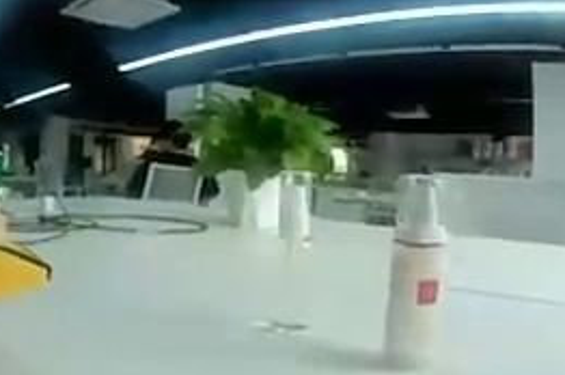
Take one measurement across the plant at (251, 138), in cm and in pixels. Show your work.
Real span ≈ 29.8 cm
Opposite edges: (199, 143), (332, 132)
Span in pixels = √((332 − 199)² + (143 − 132)²) = 133 px
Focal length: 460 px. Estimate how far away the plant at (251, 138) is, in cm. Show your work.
Distance from the camera = focal length × real span ÷ span in pixels = 460 × 29.8 ÷ 133 = 103.1 cm
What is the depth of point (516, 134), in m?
4.861
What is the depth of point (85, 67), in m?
4.910
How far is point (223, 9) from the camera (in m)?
3.924
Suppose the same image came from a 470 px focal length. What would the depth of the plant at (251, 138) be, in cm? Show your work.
Distance from the camera = focal length × real span ÷ span in pixels = 470 × 29.8 ÷ 133 = 105.3 cm
